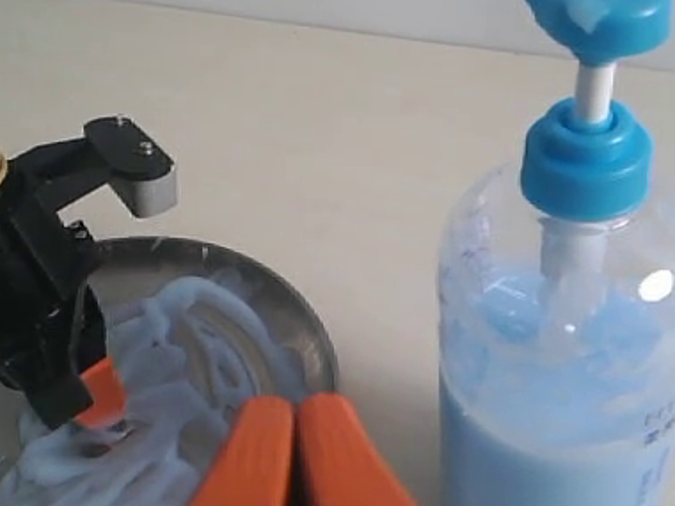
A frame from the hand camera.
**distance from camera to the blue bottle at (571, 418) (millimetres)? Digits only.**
284

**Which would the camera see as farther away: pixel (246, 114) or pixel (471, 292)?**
pixel (246, 114)

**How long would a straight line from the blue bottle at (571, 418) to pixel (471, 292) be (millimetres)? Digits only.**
50

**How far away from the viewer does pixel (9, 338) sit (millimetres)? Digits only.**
369

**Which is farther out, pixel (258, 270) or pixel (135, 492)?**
pixel (258, 270)

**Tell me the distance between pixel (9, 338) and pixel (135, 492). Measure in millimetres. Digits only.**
100

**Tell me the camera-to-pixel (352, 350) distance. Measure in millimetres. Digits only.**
477

